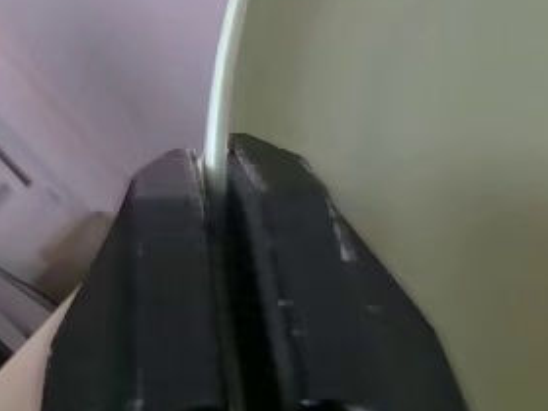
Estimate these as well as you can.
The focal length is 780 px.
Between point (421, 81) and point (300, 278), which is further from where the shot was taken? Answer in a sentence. For point (300, 278) versus point (421, 81), the deeper object is point (421, 81).
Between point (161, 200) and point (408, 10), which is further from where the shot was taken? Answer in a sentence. For point (408, 10) versus point (161, 200), the deeper object is point (408, 10).
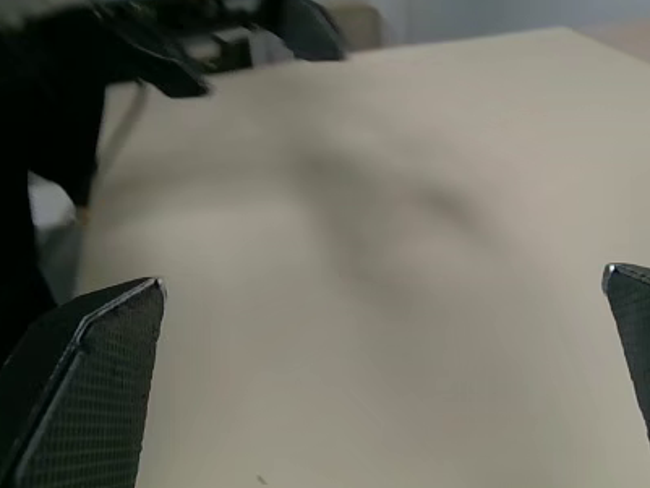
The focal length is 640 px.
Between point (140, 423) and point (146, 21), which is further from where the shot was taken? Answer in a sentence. For point (146, 21) versus point (140, 423), the deeper object is point (146, 21).
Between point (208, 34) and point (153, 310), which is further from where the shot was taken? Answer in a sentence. For point (153, 310) versus point (208, 34), the deeper object is point (208, 34).
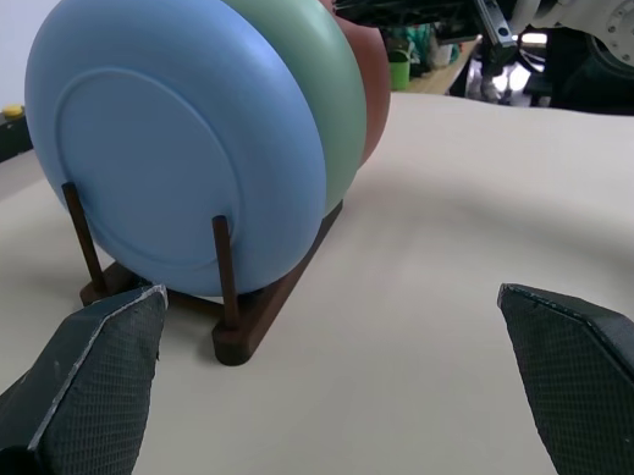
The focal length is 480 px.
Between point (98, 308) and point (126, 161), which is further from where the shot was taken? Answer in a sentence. For point (126, 161) versus point (98, 308), the deeper object is point (126, 161).
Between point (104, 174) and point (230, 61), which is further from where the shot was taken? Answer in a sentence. For point (230, 61) versus point (104, 174), the deeper object is point (104, 174).
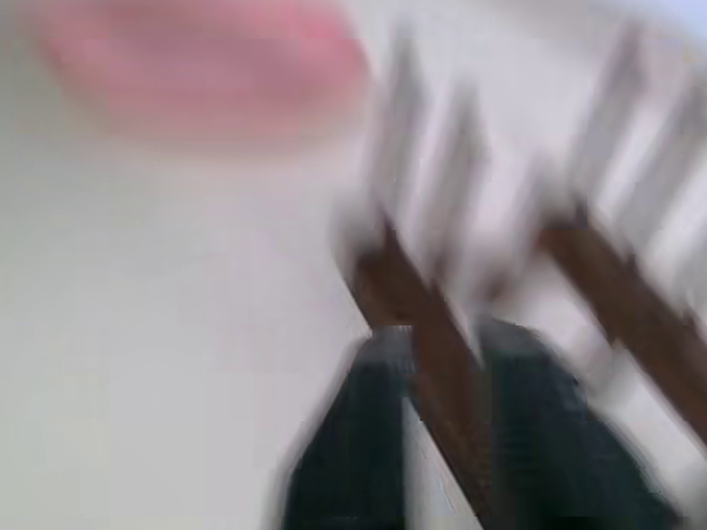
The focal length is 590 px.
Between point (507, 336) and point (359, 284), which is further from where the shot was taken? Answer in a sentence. For point (359, 284) versus point (507, 336), the deeper object is point (359, 284).
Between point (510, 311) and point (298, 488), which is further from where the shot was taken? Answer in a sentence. For point (298, 488) versus point (510, 311), the deeper object is point (510, 311).
